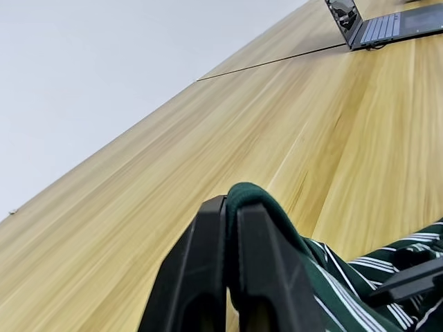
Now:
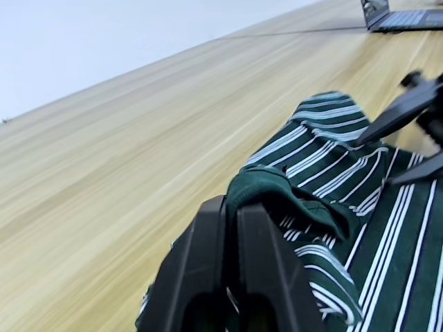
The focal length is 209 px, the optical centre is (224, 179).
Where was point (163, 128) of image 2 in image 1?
[180, 208]
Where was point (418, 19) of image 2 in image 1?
[397, 28]
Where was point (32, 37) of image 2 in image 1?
[24, 129]
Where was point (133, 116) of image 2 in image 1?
[145, 194]
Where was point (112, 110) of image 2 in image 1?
[120, 188]
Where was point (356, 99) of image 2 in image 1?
[372, 143]
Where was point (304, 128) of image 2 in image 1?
moved
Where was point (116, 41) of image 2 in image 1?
[107, 110]
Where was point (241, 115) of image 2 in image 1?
[257, 179]
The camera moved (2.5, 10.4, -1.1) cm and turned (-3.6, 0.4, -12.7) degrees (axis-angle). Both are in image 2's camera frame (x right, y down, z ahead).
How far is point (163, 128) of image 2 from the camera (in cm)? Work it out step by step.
Same point in image 1: (180, 208)
Lens distortion: small
With the camera's turn undone = (180, 208) rotated by (3.6, -0.4, 12.7) degrees = (175, 184)
Shift in y = 184 - 128 = 56 px
Pixels from centre = 184 - 179 = 5 px
Depth = (focal length × move down - pixels from centre × move ahead) / shift = (209 × 10.4 - 5 × (-1.1)) / 56 = (2173.6 - (-5.5)) / 56 = 2179.1 / 56 = 38.9 cm
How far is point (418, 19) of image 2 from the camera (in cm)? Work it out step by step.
Same point in image 1: (397, 28)
Lens distortion: too large to triangulate
Depth ≈ 56.5 cm
